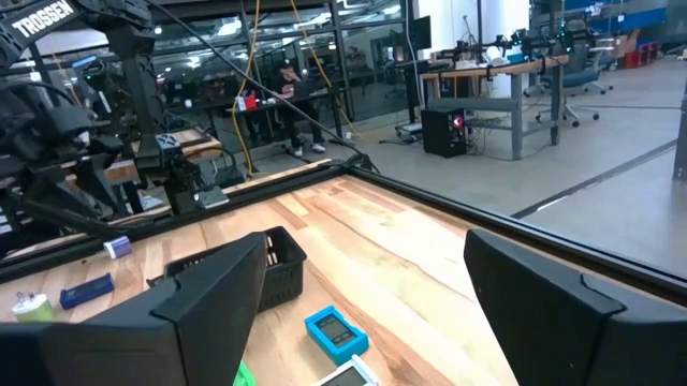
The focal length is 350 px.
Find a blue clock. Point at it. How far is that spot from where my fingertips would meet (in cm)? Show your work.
Where the fingertips would meet: pixel (375, 250), depth ≈ 10.9 cm
Blue clock: pixel (341, 341), depth ≈ 32.1 cm
Ahead = object depth - fingertip depth = 32.1 - 10.9 = 21.2 cm
Right of the fingertips ≈ -1.0 cm
Down from the fingertips ≈ 12.0 cm
Straight-line distance = √(ahead² + right² + down²) = √(21.2² + (-1.0)² + 12.0²) = 24.4 cm
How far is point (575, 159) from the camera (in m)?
2.976
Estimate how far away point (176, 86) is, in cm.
402.1
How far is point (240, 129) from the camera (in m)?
4.516
